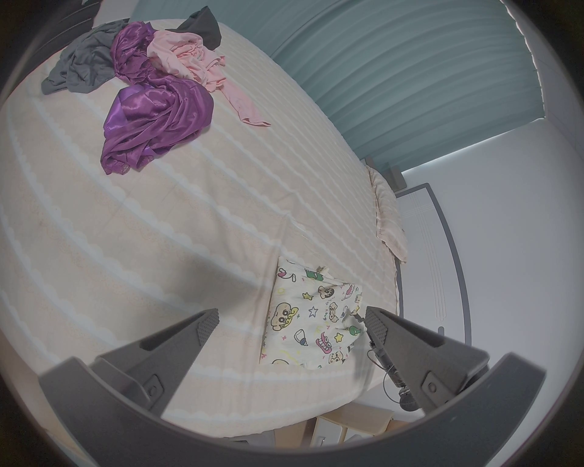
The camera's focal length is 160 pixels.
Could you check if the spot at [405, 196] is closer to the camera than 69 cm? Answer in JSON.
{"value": false}
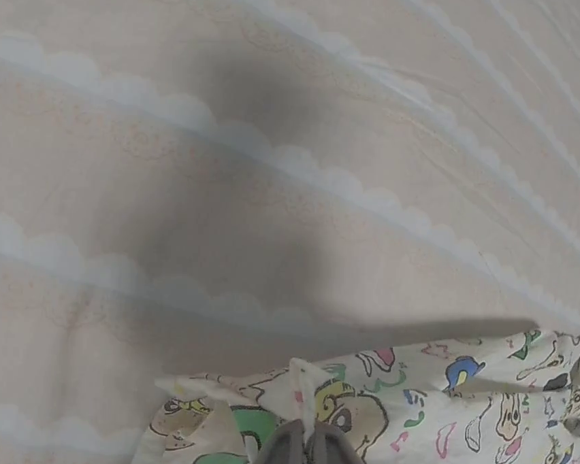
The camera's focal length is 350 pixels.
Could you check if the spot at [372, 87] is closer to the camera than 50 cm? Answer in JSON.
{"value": true}
